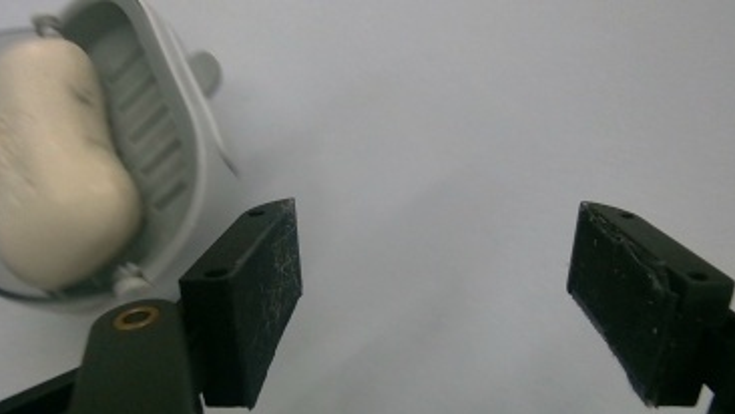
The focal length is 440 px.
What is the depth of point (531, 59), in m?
0.241
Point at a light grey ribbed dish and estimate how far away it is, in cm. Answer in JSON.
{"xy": [185, 151], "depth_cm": 15.8}
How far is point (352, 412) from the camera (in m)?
0.165
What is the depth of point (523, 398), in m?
0.170
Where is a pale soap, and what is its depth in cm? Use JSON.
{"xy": [53, 165], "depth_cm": 13.3}
